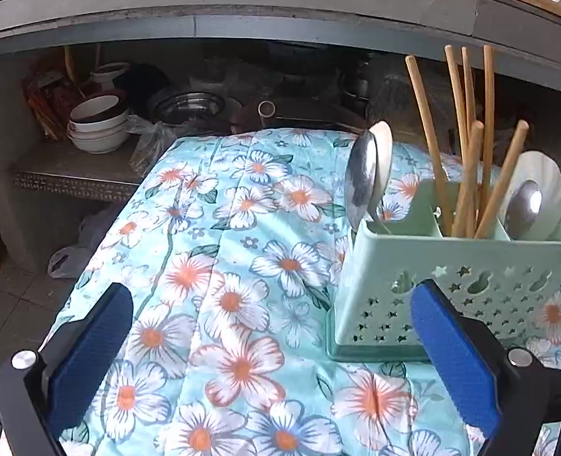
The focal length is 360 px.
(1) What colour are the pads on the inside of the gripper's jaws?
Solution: Blue
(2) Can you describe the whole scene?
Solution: A light green holder with spoons and wooden sticks stands on a padded, flower-patterned cloth. Behind it, under a grey ledge, is a dim storage area with stacked bowls, pans and plastic bags. Two gripper jaws show at the lower left and right.
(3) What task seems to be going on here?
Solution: The gripper seems to be handling or sorting utensils at the holder, though it isn't holding anything yet.
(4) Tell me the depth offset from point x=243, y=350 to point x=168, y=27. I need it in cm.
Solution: 16.2
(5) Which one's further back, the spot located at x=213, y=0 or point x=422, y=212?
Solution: spot located at x=213, y=0
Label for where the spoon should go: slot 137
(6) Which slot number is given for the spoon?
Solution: The spoon should go in slot 137.
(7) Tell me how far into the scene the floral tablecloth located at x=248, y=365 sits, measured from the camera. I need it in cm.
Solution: 25.7
